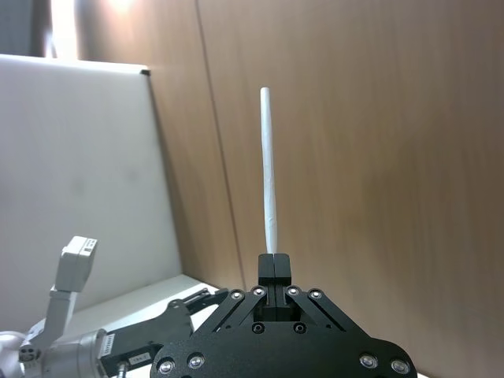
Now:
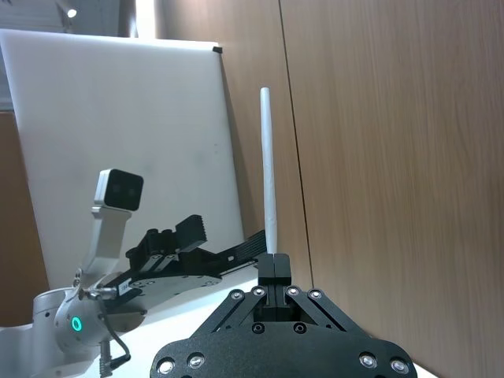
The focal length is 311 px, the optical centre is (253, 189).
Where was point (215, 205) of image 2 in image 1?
[150, 220]
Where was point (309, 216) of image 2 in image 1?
[239, 221]
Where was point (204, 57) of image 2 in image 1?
[133, 80]
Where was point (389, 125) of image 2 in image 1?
[295, 138]
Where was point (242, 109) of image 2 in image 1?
[173, 128]
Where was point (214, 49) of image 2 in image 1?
[142, 71]
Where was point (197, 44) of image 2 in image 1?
[125, 67]
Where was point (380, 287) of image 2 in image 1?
[301, 273]
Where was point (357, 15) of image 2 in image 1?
[265, 50]
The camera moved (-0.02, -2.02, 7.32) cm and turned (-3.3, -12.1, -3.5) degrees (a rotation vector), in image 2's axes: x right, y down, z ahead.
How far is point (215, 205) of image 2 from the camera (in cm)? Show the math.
Same point in image 1: (150, 220)
Lens distortion: small
With the camera's turn undone = (150, 220) rotated by (3.3, 12.1, 3.5) degrees = (218, 197)
Shift in y = 197 - 205 = -8 px, too small to triangulate
Depth by eye ≈ 93.5 cm
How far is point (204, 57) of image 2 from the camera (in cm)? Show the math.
Same point in image 1: (133, 80)
Lens distortion: small
With the camera's turn undone = (133, 80) rotated by (3.3, 12.1, 3.5) degrees = (209, 61)
Shift in x = 209 - 204 = 5 px, too small to triangulate
Depth by eye ≈ 90.4 cm
